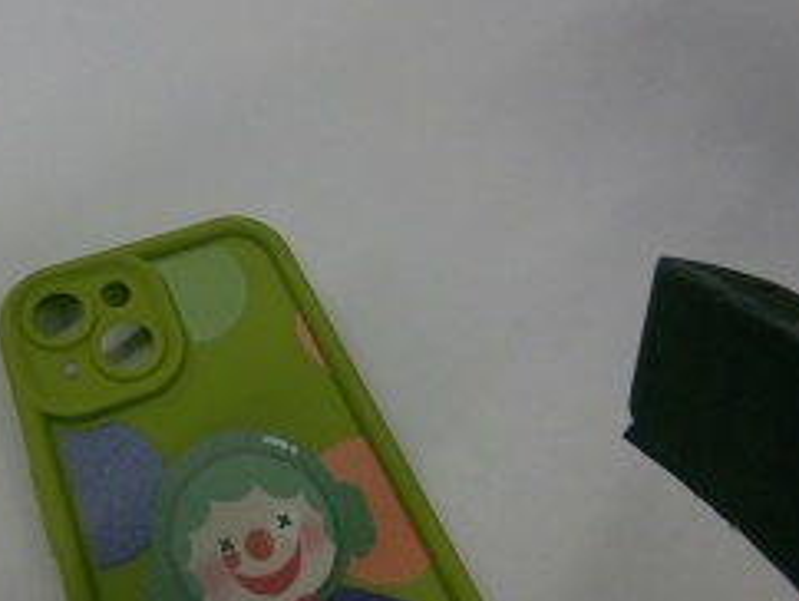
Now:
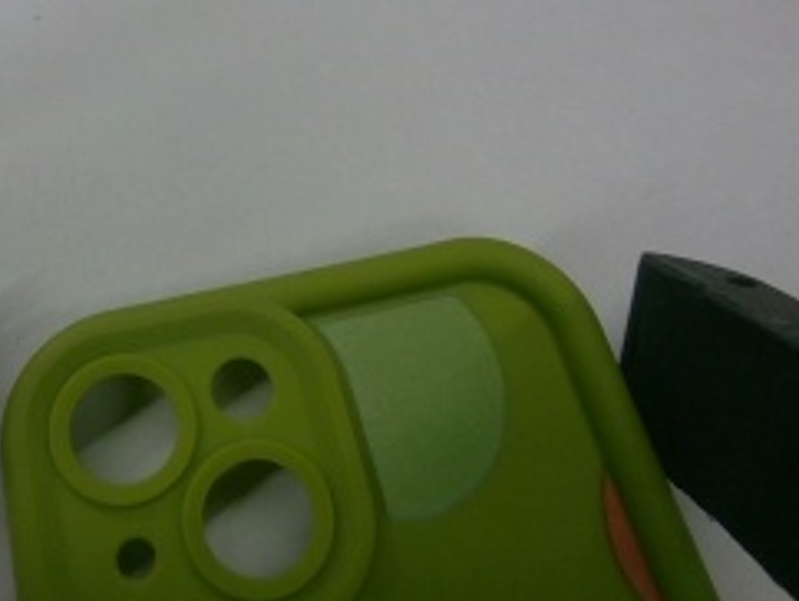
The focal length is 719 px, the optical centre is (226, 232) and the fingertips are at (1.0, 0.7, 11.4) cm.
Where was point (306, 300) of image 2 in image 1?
[147, 252]
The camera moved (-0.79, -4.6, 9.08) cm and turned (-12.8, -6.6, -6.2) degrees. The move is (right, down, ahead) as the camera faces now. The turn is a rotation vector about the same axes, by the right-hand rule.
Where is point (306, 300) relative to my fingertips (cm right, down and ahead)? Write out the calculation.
In image 1: (147, 252)
Lens distortion: small
With the camera's turn undone = (147, 252) rotated by (12.8, 6.6, 6.2) degrees = (237, 86)
Parallax in y = 86 − 300 = -214 px
Pixels from centre = 86 − 232 = -146 px
Depth = (focal length × move down − pixels from centre × move ahead) ÷ parallax = (719 × (-4.6) − (-146) × 9.08) ÷ (-214) = (-3307.4 − (-1325.68)) ÷ (-214) = -1981.72 ÷ (-214) = 9.3 cm
Right of the camera = (x − centre x) × depth ÷ focal length = (306 − 226) × 9.3 ÷ 719 = 1.0 cm
Down from the camera = (y − centre y) × depth ÷ focal length = (300 − 232) × 9.3 ÷ 719 = 0.9 cm
From the fingertips = (right, down, depth) − fingertips = (1.0, 0.9, 9.3) − (1.0, 0.7, 11.4) = (0.0, 0.2, -2.1) cm
Is that point where the fingertips would close? yes
